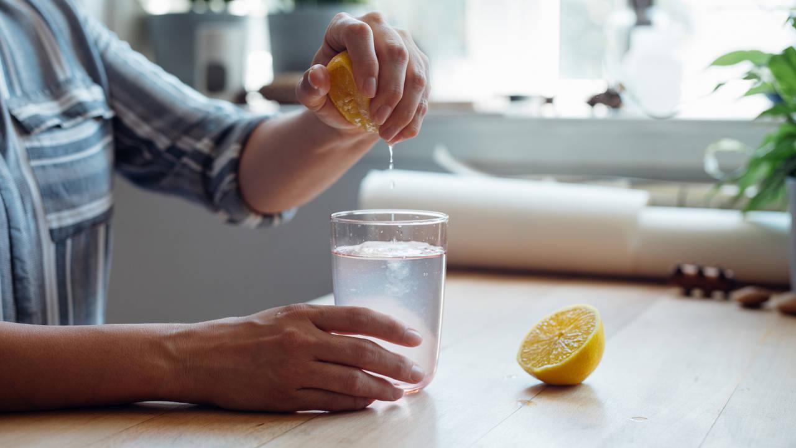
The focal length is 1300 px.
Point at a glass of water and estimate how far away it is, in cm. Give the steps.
Pixel: (395, 274)
Endpoints: (368, 210), (433, 377)
Size in pixels = sqrt((433 - 368)^2 + (377 - 210)^2) = 179 px
Real size: about 11.8 cm
Depth = focal length * real size / size in pixels = 1300 * 11.8 / 179 = 85.7 cm
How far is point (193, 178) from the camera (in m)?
1.164
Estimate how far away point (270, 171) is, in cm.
111.9
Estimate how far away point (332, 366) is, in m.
0.823
